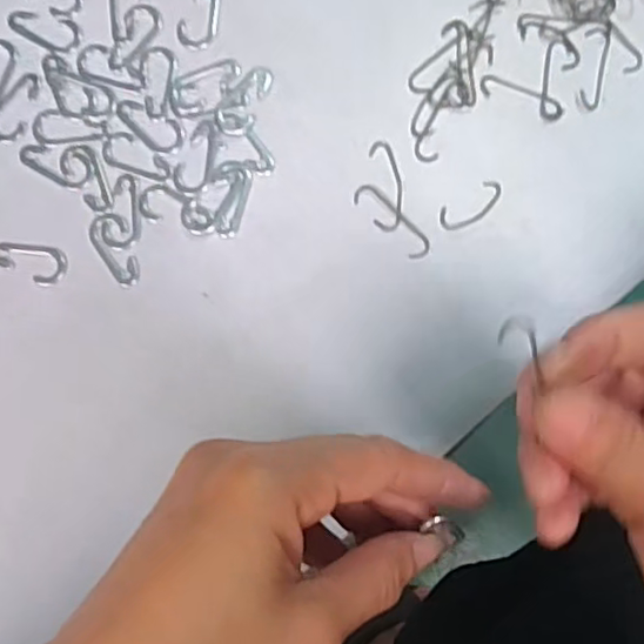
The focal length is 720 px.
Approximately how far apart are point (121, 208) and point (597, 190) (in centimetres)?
22.8

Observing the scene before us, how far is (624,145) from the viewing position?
362 millimetres

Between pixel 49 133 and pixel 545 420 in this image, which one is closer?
pixel 545 420

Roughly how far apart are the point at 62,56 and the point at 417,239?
19.4cm

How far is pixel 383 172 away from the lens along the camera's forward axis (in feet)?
1.18

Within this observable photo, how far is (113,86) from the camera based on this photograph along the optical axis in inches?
14.60

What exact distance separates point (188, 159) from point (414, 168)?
10.9 cm

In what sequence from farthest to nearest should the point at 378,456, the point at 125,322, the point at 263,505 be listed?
1. the point at 125,322
2. the point at 378,456
3. the point at 263,505

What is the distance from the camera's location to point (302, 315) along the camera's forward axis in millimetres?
344

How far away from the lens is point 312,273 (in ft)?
1.15

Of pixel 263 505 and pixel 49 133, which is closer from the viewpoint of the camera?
pixel 263 505

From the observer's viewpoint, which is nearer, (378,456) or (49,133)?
(378,456)

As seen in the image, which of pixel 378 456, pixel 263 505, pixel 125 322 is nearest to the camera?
pixel 263 505

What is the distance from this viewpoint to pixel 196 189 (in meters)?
0.36

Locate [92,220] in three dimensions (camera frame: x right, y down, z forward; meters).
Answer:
(-0.110, -0.046, 0.356)

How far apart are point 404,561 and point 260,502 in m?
0.06

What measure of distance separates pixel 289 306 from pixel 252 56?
0.12m

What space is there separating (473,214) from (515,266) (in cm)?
3.2

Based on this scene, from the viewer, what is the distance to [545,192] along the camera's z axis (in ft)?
1.17

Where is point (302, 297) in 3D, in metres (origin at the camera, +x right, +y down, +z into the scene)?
(-0.009, -0.009, 0.346)

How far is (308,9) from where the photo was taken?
0.38 metres

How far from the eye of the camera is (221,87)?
0.37 m

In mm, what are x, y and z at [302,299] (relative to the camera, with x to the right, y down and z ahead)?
(-9, -9, 346)
